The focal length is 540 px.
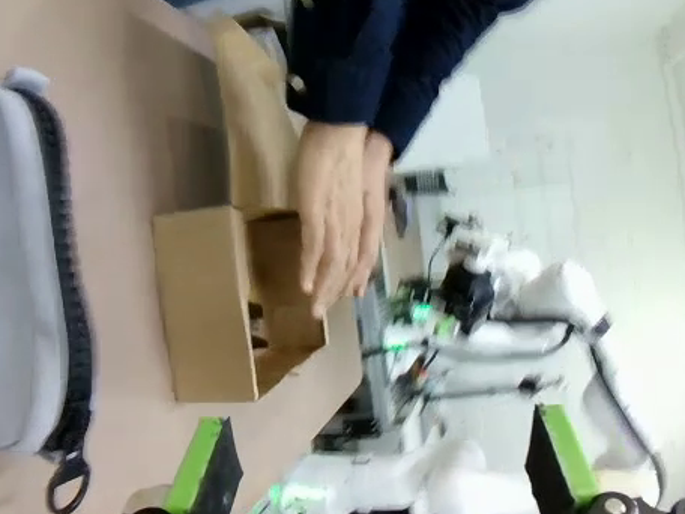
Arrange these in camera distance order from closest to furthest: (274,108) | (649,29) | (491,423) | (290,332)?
(274,108) → (290,332) → (649,29) → (491,423)

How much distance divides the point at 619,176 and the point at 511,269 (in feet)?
8.650

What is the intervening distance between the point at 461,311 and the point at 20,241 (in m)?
0.694

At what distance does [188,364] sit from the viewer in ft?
1.629

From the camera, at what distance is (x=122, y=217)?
1.484 feet

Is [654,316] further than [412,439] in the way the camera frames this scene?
Yes

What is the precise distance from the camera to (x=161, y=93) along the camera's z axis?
52.2cm

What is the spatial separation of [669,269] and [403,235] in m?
1.958

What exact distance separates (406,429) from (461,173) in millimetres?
1756

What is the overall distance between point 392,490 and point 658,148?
9.940ft

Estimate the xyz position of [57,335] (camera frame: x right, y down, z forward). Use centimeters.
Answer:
(-14.7, 4.1, 25.3)

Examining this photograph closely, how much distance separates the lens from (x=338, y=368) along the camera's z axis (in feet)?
3.291

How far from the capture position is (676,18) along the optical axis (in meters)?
2.628

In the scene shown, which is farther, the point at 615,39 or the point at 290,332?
the point at 615,39

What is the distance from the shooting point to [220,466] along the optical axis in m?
0.121

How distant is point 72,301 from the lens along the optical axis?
0.873ft

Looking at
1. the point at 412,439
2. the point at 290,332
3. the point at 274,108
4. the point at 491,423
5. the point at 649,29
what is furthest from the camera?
the point at 491,423

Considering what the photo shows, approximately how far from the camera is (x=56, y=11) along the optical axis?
367 mm

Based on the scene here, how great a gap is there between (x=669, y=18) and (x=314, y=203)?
3273mm

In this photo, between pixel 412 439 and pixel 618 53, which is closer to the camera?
pixel 412 439

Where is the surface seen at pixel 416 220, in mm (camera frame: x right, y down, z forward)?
(377, -187, 2743)

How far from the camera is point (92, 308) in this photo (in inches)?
15.87

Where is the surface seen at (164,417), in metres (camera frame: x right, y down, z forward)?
(-0.166, 0.149, 0.476)
